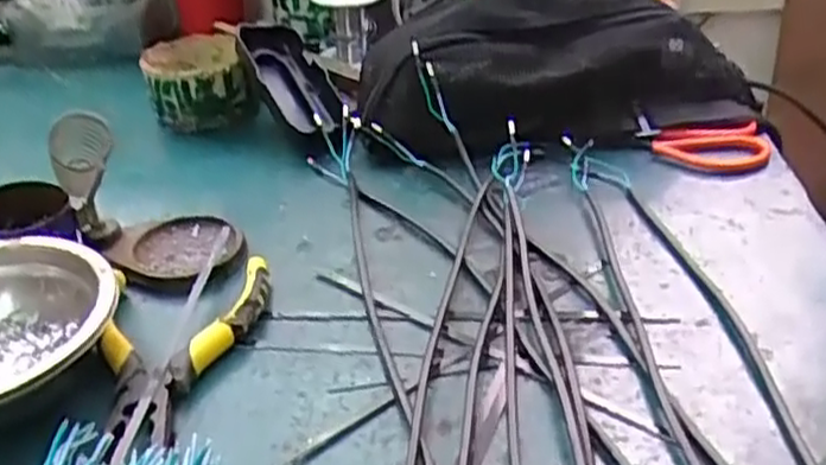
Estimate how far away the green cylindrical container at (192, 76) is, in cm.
62.7
